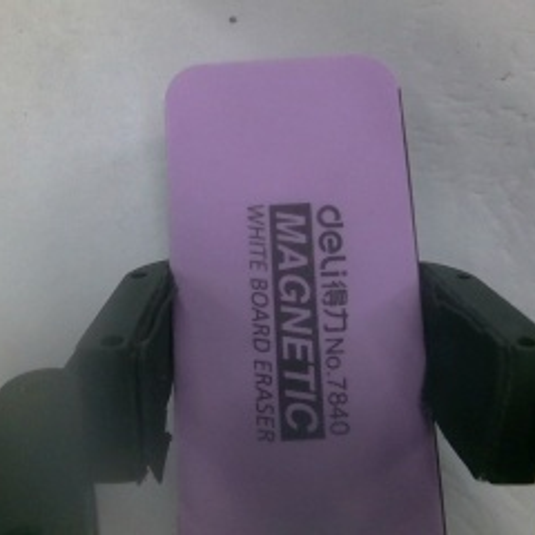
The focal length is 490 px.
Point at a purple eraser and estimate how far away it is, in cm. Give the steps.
Position in the image: (306, 440)
Endpoints: (176, 304), (417, 294)
Span in pixels = sqrt((417 - 176)**2 + (304 - 294)**2) = 241 px
Actual span ~ 4.1 cm
Distance = focal length * actual span / span in pixels = 490 * 4.1 / 241 = 8.3 cm
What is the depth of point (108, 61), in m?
0.134
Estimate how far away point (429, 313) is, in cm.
8.1
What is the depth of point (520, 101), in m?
0.131
